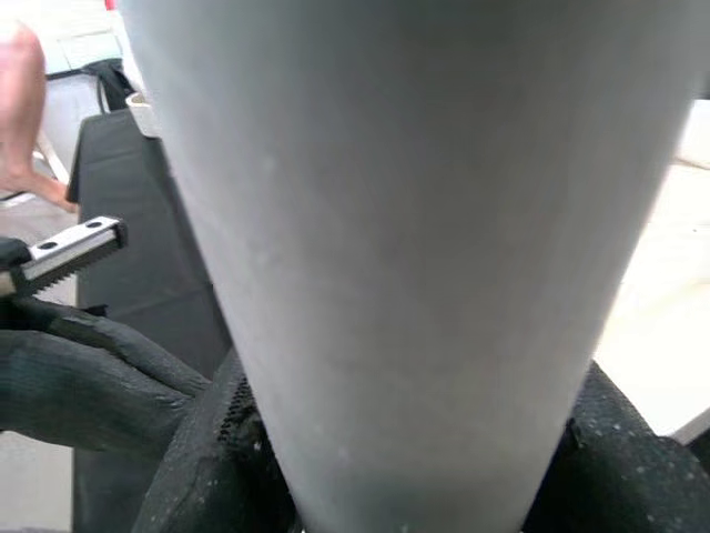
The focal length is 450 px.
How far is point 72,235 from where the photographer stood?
0.163 meters

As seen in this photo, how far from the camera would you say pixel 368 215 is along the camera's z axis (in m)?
0.044

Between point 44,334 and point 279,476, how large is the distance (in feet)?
0.288

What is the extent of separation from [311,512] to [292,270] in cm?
3.6

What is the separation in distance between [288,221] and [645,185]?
0.037 meters

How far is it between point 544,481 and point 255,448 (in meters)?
0.040

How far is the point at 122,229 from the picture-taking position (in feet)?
0.586

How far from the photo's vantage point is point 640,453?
0.188 ft

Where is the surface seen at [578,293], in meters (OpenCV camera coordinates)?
(0.025, 0.003, 0.050)

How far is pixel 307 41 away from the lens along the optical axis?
3.8 cm

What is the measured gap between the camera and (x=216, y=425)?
60mm

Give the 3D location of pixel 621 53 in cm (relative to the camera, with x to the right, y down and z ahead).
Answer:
(2.2, -1.8, 3.8)

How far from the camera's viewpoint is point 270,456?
6.1 centimetres

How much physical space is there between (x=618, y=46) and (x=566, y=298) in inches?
1.00

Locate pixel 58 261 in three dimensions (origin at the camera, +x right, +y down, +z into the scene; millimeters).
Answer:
(-101, 0, 153)

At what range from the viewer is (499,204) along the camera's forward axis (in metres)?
0.043

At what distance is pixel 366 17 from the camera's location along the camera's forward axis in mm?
36
